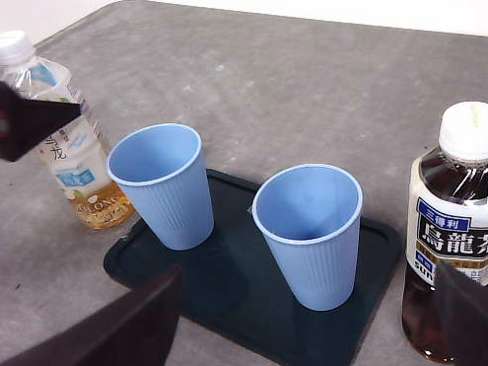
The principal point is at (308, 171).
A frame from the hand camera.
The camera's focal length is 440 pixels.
Using a camera-centered coordinate system with x right, y down, z forward, where is the blue cup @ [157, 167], in inches?
Answer:
[-5.8, -0.2, 17.2]
Give me the position of the bottle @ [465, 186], taking the gripper's closed fingertip point as the reference, in inches along the camera axes (x right, y down, z forward).
Answer:
[3.2, -0.8, 4.4]
